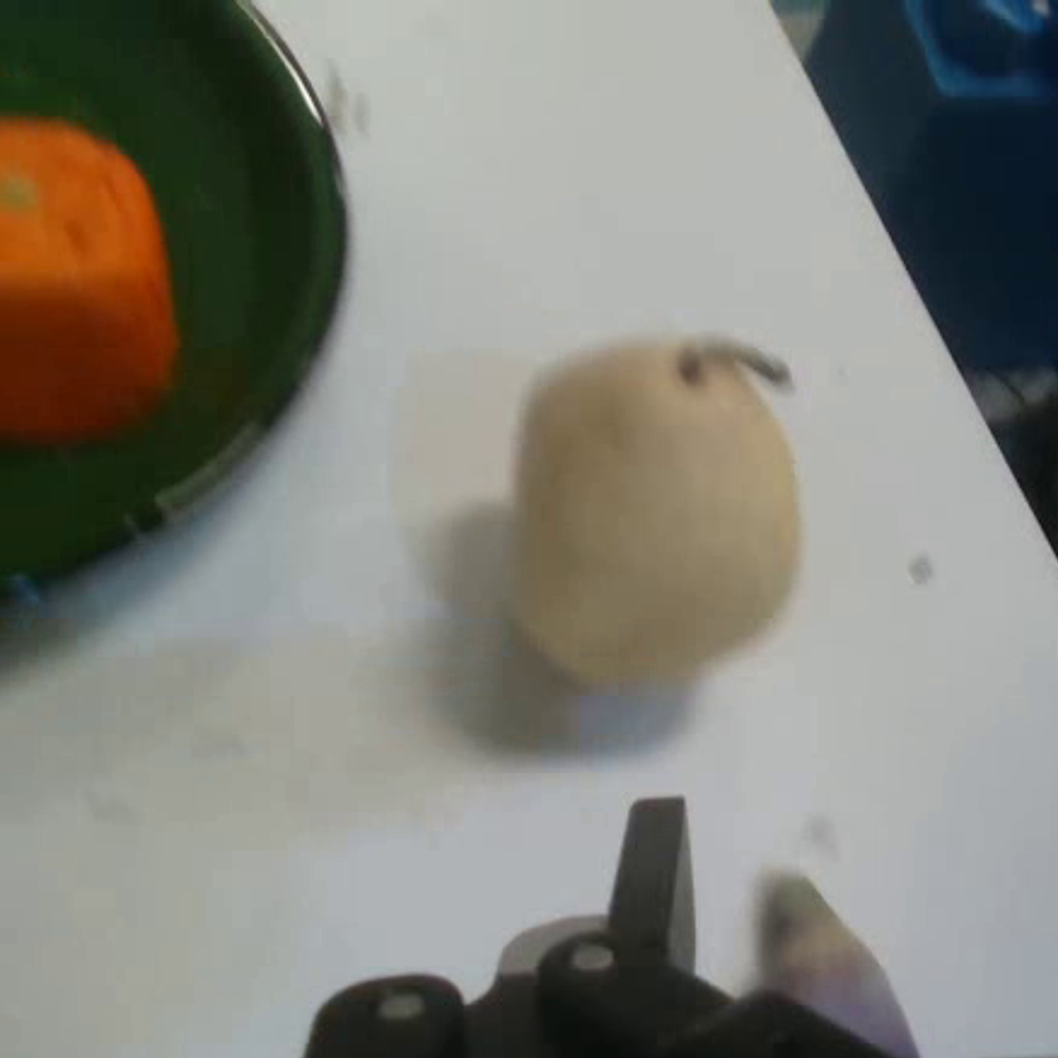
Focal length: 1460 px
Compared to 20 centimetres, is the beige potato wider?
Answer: No.
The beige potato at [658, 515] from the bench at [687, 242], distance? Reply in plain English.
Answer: The vector from the beige potato to the bench has a length of 16.6 centimetres.
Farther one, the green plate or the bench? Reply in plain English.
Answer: Measured from the camera, the farther of the green plate and the bench is the bench.
